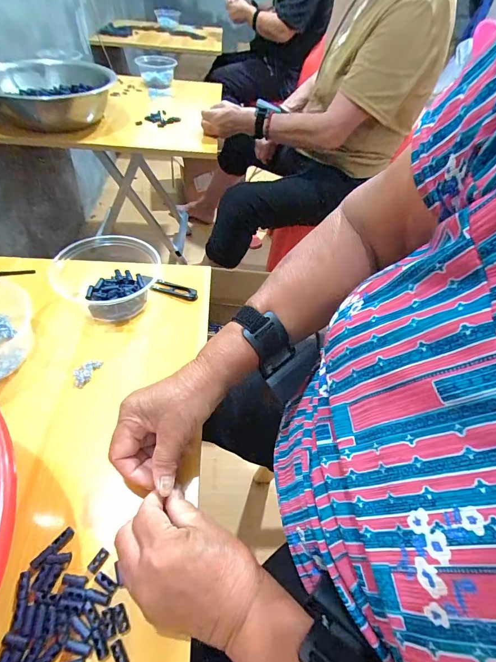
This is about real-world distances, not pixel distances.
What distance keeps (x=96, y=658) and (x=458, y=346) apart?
32.4 cm

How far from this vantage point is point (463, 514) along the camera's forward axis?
15.1 centimetres

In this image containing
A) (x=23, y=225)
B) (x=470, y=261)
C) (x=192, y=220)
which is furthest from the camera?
(x=192, y=220)

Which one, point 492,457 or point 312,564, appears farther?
point 312,564

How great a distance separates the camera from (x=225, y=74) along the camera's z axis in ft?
5.172

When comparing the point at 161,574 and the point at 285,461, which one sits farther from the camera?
the point at 285,461

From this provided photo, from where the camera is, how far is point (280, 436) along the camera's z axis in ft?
1.189

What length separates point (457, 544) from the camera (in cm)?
14.9

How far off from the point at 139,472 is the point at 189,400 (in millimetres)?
79

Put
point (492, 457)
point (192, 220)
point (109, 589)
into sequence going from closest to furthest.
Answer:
1. point (492, 457)
2. point (109, 589)
3. point (192, 220)

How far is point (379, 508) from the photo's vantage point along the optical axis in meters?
0.190

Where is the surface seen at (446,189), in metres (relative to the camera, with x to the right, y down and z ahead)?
(0.126, -0.089, 0.223)

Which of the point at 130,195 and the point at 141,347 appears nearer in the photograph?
the point at 141,347

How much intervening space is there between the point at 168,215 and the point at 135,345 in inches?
49.67

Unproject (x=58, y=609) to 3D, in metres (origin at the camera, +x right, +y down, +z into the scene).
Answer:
(-0.147, 0.216, 0.239)

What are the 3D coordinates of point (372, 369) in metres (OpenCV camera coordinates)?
(0.077, 0.025, 0.208)

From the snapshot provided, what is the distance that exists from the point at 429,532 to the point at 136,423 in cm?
22.7

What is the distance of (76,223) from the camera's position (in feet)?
4.079

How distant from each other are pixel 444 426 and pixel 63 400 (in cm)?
36.2

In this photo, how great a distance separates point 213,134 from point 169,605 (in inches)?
37.27

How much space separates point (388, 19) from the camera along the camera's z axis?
741mm

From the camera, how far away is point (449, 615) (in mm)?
144

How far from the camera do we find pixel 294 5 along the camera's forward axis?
1.448 meters
